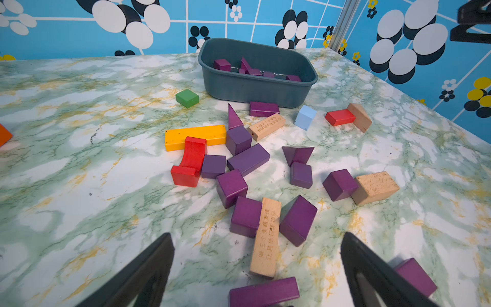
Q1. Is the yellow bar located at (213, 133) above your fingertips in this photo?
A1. Yes.

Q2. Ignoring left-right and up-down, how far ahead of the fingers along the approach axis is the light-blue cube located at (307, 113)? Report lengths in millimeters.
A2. 258 mm ahead.

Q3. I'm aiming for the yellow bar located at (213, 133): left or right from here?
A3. I'd say left.

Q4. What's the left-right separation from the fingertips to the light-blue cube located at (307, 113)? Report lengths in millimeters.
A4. 104 mm right or so.

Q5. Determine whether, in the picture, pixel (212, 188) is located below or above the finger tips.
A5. In the picture, pixel (212, 188) is above the finger tips.

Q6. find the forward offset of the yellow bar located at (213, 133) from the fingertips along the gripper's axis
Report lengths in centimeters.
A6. That'd be 19.1 cm.

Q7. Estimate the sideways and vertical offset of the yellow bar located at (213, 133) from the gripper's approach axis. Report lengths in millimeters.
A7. Move 64 mm left and 23 mm down.

